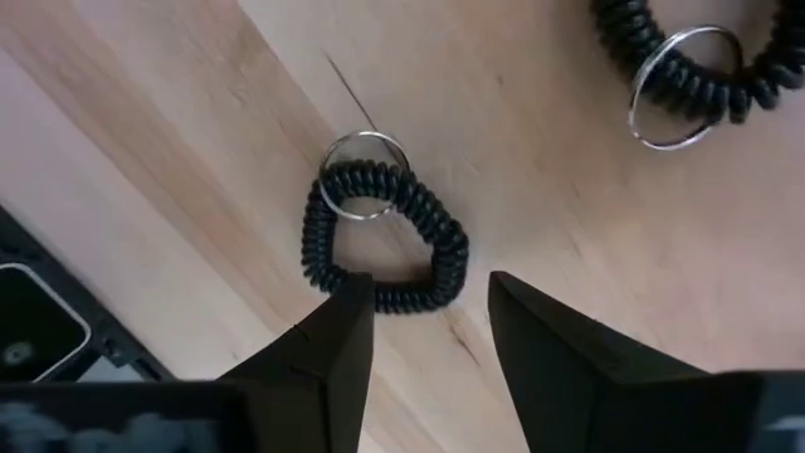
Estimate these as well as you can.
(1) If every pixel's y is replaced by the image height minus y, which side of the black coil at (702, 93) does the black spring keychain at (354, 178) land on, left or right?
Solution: Left
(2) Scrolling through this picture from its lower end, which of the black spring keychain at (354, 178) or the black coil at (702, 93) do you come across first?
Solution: The black spring keychain
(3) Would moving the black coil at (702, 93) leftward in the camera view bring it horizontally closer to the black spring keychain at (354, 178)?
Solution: Yes
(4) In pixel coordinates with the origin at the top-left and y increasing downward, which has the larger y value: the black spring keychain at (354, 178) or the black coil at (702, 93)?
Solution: The black spring keychain
